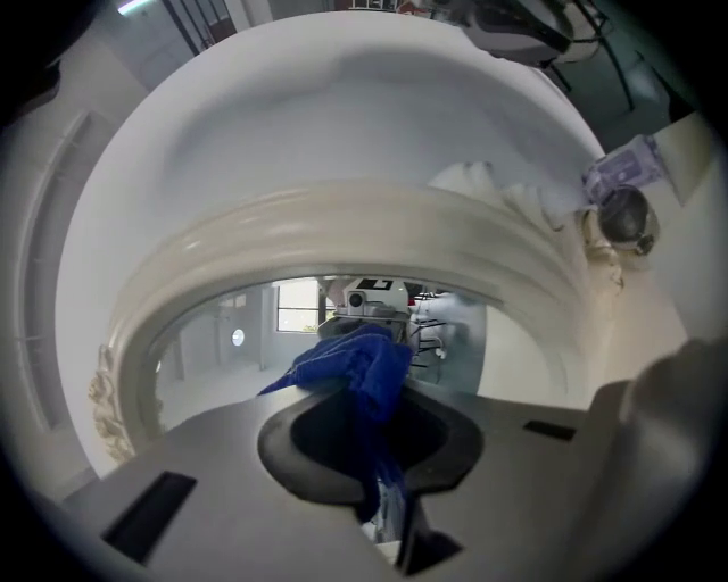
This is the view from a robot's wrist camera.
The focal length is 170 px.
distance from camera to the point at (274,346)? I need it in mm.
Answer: Around 4838mm
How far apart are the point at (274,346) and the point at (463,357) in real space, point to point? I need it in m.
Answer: Around 5.061m
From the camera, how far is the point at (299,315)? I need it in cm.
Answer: Around 504.2cm
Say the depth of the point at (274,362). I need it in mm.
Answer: Around 4762mm
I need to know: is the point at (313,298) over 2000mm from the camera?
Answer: Yep
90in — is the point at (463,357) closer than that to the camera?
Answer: Yep
